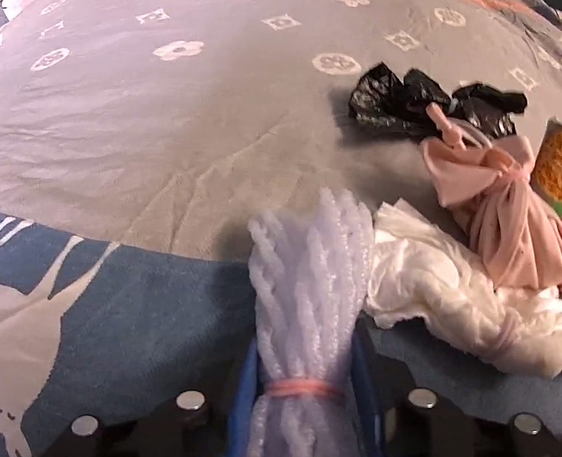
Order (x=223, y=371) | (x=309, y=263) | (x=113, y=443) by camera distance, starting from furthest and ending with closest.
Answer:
(x=309, y=263) → (x=223, y=371) → (x=113, y=443)

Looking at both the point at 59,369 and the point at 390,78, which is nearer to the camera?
the point at 59,369

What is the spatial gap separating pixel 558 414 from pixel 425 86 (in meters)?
0.212

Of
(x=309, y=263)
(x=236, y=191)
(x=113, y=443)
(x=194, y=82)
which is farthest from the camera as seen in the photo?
(x=194, y=82)

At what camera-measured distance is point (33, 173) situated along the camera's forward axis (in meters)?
0.183

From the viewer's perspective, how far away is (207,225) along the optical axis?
16.8cm

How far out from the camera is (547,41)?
385 mm

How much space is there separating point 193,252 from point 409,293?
3.72 inches

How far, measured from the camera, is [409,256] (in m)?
0.139

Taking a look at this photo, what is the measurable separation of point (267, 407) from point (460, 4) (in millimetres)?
585

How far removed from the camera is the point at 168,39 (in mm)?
311

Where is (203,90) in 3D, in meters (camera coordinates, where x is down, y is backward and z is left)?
(-0.104, -0.249, 0.059)

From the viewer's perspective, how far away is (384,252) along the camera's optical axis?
145 millimetres

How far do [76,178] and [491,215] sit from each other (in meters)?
0.219

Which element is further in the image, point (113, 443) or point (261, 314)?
point (261, 314)

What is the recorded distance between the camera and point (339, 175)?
0.641 ft

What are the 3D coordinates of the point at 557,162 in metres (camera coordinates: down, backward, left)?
(-0.042, -0.161, -0.163)

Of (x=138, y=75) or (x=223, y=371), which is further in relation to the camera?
(x=138, y=75)

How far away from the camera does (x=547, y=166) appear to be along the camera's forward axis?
0.547 ft

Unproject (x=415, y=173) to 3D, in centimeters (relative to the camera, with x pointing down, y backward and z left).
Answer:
(-3.4, -20.0, -8.0)

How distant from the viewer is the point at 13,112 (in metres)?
0.234

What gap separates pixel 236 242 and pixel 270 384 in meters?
0.078

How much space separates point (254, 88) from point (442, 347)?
21.7 cm
